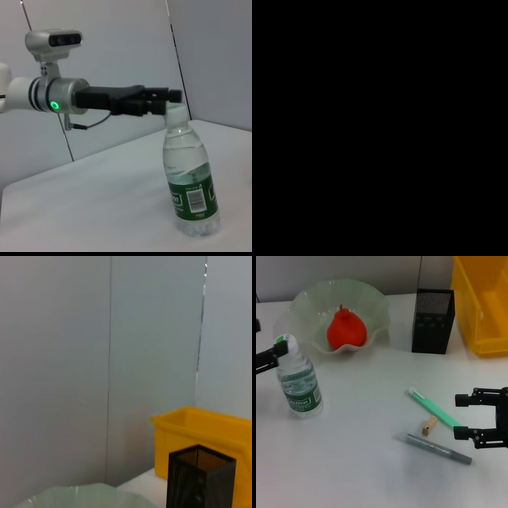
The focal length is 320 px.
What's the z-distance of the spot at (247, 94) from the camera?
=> 75.5 centimeters
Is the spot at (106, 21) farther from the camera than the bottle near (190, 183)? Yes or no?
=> yes
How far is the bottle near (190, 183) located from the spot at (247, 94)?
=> 42.6 centimeters
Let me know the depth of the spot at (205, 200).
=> 41.6 centimeters
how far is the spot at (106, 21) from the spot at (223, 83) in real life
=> 36.3 centimeters
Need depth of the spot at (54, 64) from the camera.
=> 49.3 centimeters
